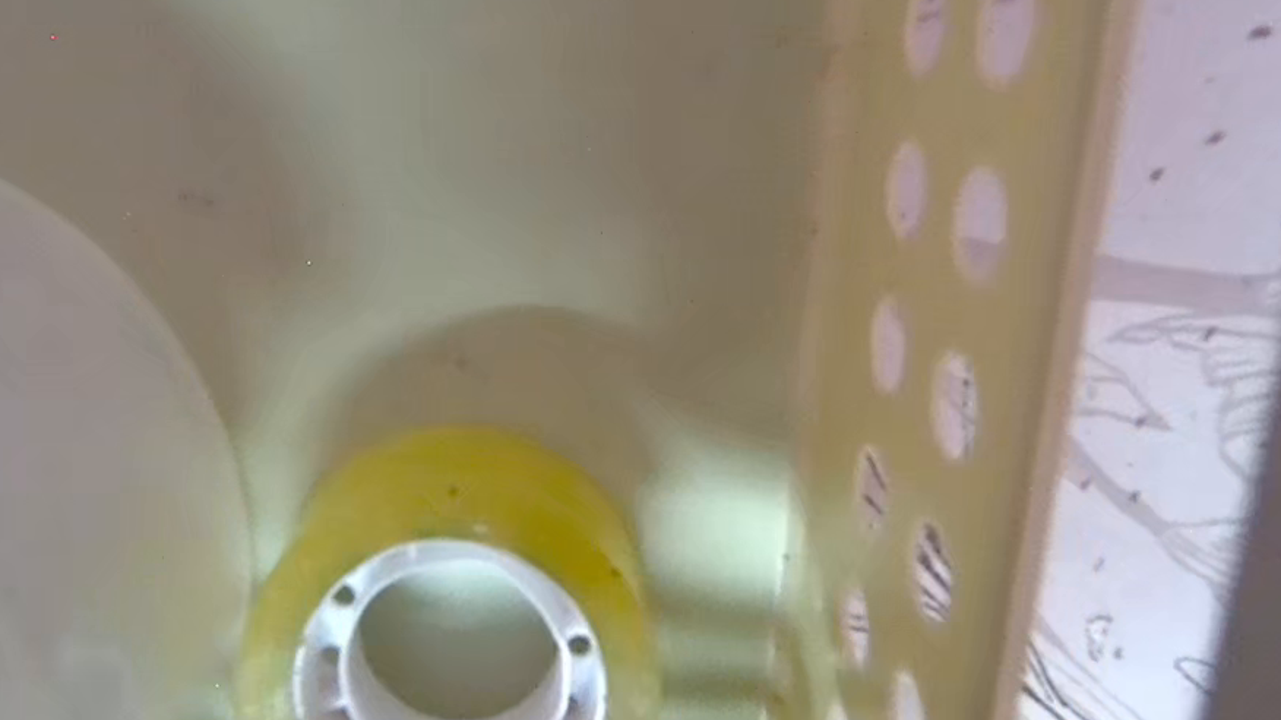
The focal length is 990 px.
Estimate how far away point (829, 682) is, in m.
0.112
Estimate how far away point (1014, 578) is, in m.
0.074
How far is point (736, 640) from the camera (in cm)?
13.3
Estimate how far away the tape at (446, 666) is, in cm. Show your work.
True span ≈ 5.1 cm
Edges: (254, 603), (659, 704)
Span in the image = √((659 − 254)² + (704 − 603)²) = 417 px
Depth = focal length × true span / span in the image = 990 × 5.1 / 417 = 12.1 cm
